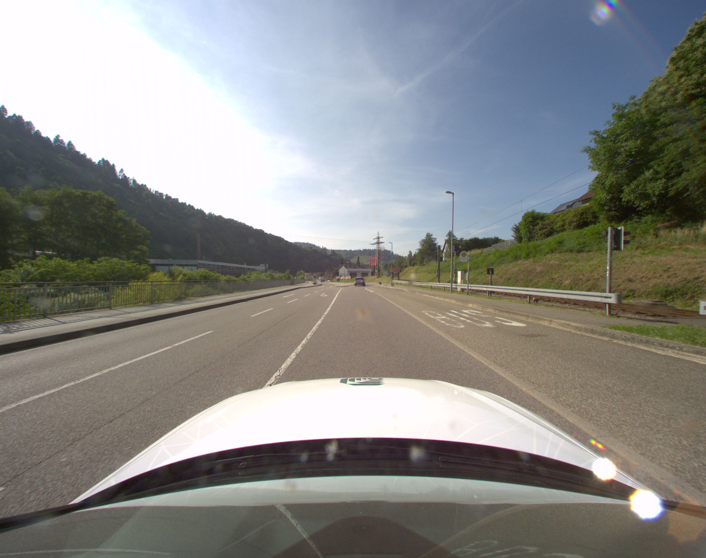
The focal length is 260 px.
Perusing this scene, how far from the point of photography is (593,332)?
21.1 ft

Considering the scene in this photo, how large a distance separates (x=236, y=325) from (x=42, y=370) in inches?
172

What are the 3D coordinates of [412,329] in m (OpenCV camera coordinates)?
(1.55, 1.46, 7.52)

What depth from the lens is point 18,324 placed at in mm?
8023

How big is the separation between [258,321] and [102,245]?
96904mm

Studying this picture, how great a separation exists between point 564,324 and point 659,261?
51.0 ft

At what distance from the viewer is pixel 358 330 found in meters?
7.71

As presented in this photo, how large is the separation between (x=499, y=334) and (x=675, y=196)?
81.1 ft

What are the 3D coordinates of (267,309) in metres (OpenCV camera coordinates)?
(-4.46, 1.56, 12.98)

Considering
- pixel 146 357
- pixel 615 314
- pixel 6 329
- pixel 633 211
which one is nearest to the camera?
pixel 146 357

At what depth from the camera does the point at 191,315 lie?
1131cm

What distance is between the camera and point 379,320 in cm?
914

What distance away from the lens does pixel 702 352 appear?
447cm

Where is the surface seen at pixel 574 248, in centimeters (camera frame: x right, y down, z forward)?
(2090, -280, 2553)

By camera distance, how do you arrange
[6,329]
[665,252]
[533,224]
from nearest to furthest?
[6,329] < [665,252] < [533,224]

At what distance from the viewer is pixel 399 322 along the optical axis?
8828mm

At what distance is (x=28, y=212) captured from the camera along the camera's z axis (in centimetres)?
5846

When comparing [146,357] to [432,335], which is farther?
[432,335]

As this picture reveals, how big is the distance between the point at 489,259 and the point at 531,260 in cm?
1145

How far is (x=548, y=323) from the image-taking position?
7.89 meters

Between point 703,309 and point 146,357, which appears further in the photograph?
point 703,309

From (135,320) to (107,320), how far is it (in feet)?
2.45

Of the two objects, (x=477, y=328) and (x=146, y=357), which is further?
(x=477, y=328)
